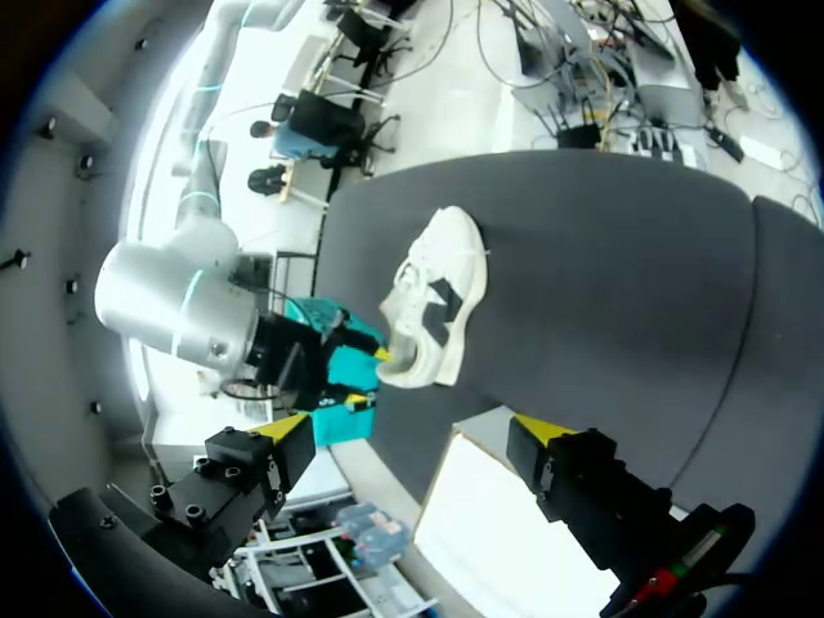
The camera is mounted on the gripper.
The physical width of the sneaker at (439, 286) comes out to 118 mm.
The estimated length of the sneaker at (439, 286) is 278 mm.
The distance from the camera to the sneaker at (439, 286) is 381 mm.
